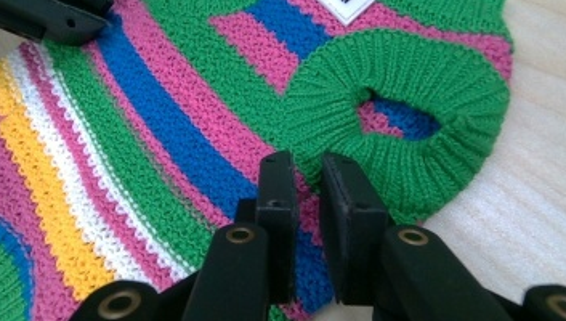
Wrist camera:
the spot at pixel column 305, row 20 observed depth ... 10.9 cm.
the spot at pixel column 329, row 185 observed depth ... 8.4 cm.
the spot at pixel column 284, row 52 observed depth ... 10.8 cm.
